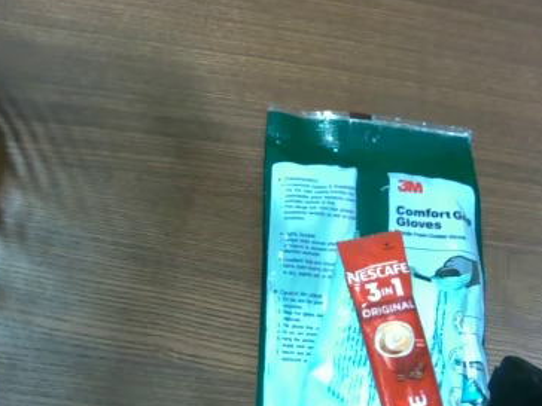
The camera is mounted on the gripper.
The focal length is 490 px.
Relative to the camera, the spot at pixel (489, 106) sits at a depth of 349 millimetres.
Looking through the camera, the spot at pixel (268, 365) is about 250 millimetres away.
The spot at pixel (93, 84) appears at a camera distance of 305 millimetres.
The estimated depth of the spot at pixel (170, 205) from the camera is 285 millimetres.
Looking through the camera, the spot at pixel (288, 223) is about 280 millimetres away.
Straight-line distance, the spot at pixel (93, 84) to the spot at pixel (249, 214): 132 millimetres.
The camera sees the spot at pixel (249, 214) at a depth of 291 millimetres.
